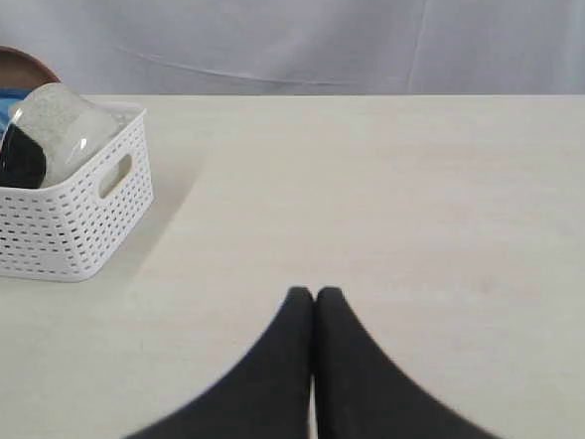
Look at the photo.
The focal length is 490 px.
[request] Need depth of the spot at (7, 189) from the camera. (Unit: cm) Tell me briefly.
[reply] Close to 33.9 centimetres.
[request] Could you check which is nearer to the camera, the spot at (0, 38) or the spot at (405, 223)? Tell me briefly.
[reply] The spot at (405, 223), it seems.
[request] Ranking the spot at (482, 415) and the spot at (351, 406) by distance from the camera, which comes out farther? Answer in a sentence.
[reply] I think the spot at (482, 415).
